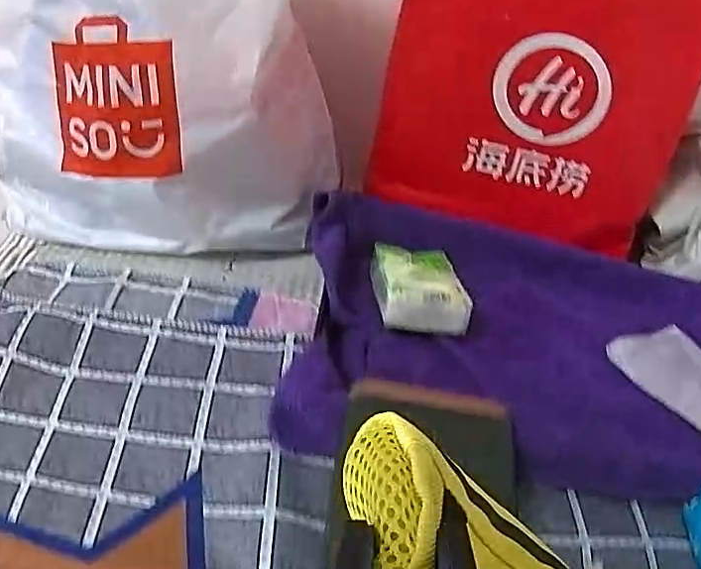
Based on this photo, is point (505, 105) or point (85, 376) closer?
point (85, 376)

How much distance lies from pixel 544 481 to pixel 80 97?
34.9cm

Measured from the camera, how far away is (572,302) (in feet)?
1.487

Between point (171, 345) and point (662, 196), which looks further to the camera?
point (662, 196)

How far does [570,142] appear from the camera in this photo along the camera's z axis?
1.380 ft

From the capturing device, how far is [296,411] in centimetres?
29.9

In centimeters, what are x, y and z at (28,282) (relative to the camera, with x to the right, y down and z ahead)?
(-21.9, -0.9, 37.7)

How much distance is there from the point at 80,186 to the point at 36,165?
41 mm

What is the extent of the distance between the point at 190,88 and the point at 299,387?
17.5 cm

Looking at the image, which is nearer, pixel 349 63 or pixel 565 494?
pixel 565 494

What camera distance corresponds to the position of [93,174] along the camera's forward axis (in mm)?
359

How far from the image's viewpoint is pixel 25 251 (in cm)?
40.7

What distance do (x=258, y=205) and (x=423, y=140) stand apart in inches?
5.07

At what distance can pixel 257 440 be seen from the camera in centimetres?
31.0

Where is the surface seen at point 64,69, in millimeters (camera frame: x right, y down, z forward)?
(-170, -133, 322)

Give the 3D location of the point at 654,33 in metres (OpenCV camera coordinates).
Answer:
(0.204, -0.184, 0.363)

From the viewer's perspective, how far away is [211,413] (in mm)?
321

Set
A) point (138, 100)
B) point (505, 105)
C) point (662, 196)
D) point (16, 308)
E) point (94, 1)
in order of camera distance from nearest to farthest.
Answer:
point (94, 1)
point (138, 100)
point (16, 308)
point (505, 105)
point (662, 196)

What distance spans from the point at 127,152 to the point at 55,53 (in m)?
0.080

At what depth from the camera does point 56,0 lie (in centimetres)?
29.4

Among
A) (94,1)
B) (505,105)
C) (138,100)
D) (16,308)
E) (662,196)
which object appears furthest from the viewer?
(662,196)

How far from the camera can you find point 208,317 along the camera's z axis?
38.1 centimetres

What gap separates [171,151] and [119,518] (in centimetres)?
20.7
